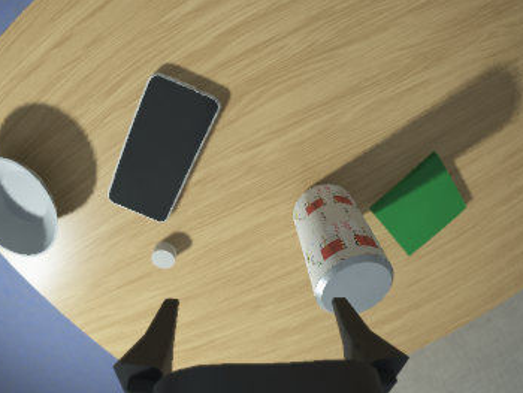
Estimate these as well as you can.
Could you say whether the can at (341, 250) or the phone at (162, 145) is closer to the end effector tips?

the can

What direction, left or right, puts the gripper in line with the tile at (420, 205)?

right

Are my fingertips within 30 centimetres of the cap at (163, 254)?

yes

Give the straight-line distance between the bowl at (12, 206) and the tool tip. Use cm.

approximately 33.9 centimetres

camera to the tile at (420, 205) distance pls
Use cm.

approximately 33.0 centimetres

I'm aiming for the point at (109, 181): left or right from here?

left

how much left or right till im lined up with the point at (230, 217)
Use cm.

1.0 centimetres to the left

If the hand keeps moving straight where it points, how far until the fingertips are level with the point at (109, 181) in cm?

approximately 19.4 centimetres

